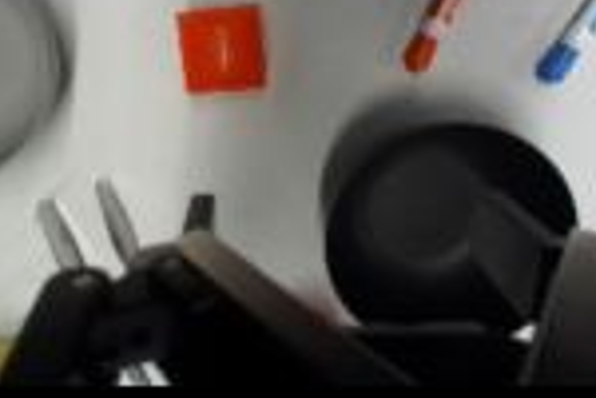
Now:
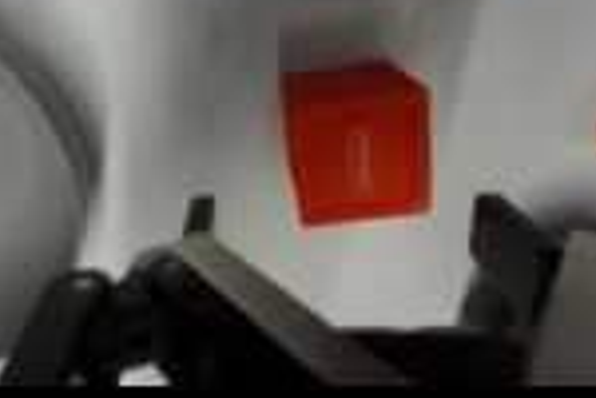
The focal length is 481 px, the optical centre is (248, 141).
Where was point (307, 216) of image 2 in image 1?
[190, 87]
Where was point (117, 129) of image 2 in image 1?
[84, 44]
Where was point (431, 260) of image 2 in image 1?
[295, 150]
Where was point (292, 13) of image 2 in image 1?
out of view
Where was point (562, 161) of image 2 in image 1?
[379, 79]
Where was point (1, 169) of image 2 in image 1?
[8, 68]
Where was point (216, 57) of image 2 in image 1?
out of view
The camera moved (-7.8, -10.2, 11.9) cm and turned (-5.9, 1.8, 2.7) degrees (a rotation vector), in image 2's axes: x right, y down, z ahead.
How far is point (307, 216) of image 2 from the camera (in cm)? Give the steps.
Same point in image 1: (190, 87)
Lens distortion: small
Without the rotation = (190, 87) rotated by (5.9, -1.8, -2.7) degrees = (170, 39)
Shift in y = 39 - 216 = -177 px
Pixels from centre = 39 - 141 = -102 px
Depth = (focal length * move down - pixels from centre * move ahead) / shift = (481 * (-10.2) - (-102) * 11.9) / (-177) = (-4906.2 - (-1213.8)) / (-177) = -3692.4 / (-177) = 20.9 cm
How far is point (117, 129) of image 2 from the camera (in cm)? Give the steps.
Same point in image 1: (84, 44)
Lens distortion: small
Without the rotation = (84, 44) rotated by (5.9, -1.8, -2.7) degrees = (57, -2)
Shift in y = -2 - 129 = -131 px
Pixels from centre = -2 - 141 = -143 px
Depth = (focal length * move down - pixels from centre * move ahead) / shift = (481 * (-10.2) - (-143) * 11.9) / (-131) = (-4906.2 - (-1701.7)) / (-131) = -3204.5 / (-131) = 24.5 cm
